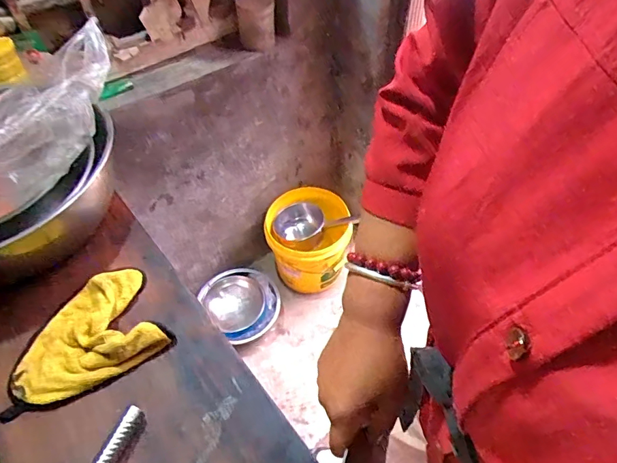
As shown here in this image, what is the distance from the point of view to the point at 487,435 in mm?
199

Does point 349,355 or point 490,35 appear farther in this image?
point 349,355

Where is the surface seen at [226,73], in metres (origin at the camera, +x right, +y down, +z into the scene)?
(-0.188, -0.363, 0.986)

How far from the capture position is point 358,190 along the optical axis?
4.970 ft

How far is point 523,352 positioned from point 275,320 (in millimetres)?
1224

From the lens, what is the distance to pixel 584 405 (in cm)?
14.5

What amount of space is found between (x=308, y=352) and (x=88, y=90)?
1.001 meters

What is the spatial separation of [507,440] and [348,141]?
1.298 meters

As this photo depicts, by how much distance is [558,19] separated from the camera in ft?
0.551

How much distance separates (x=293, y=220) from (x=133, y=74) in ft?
2.260

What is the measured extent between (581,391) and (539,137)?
93 millimetres

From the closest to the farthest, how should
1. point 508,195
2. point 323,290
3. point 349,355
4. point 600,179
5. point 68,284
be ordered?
point 600,179 → point 508,195 → point 349,355 → point 68,284 → point 323,290

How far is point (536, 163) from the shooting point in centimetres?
16.8

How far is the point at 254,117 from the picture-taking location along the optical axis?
1128mm

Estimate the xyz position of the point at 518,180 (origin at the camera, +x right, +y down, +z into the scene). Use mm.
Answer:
(85, -21, 175)

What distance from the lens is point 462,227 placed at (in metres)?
0.200

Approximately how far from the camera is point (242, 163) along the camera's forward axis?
120.5cm

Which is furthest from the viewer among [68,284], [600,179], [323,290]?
[323,290]

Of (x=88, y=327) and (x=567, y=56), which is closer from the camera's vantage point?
(x=567, y=56)

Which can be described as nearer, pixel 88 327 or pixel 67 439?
pixel 67 439

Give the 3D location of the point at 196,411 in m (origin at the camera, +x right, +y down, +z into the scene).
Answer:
(-0.128, 0.206, 0.491)

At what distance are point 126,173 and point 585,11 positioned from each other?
97.5 centimetres

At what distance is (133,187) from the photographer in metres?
1.023
